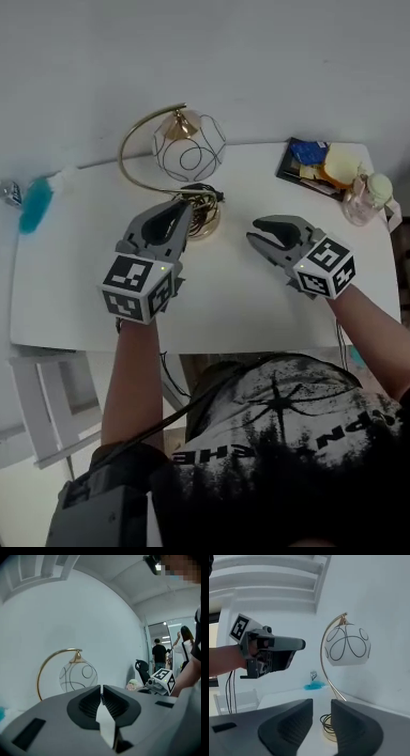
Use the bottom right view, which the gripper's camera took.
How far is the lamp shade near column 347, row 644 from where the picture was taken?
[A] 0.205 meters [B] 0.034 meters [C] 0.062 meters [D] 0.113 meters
[A]
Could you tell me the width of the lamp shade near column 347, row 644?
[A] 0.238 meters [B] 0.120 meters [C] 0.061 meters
[B]
